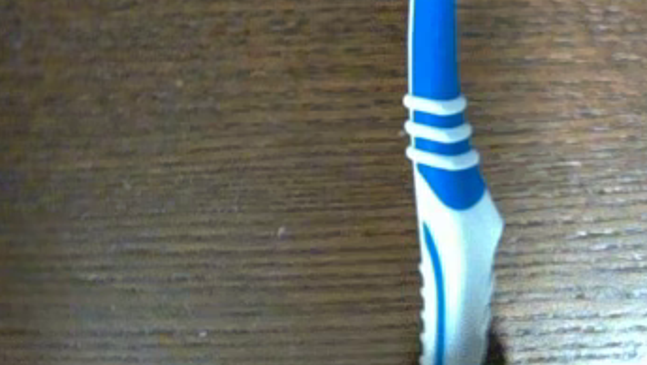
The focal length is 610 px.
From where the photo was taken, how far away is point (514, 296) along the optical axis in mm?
91

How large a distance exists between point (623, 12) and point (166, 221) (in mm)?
73

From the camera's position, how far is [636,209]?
0.278 feet

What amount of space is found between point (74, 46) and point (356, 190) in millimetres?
45

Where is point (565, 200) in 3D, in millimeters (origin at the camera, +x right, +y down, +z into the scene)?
(36, 3, 86)

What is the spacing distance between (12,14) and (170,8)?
0.074 feet

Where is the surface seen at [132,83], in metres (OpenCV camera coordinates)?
(-0.027, -0.014, 0.093)

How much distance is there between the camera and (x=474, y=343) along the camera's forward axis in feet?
0.294

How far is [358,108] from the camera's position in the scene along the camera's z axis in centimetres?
8.9

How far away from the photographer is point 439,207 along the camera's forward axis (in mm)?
86

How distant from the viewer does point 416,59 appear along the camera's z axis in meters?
0.084

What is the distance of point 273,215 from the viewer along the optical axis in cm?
9.4

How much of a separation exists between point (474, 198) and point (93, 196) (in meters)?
0.057

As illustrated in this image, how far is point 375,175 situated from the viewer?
0.090 metres

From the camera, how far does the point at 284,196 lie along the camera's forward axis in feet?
0.305

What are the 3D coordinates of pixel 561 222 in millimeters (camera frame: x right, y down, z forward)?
(36, 6, 87)

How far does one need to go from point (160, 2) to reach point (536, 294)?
0.069 metres
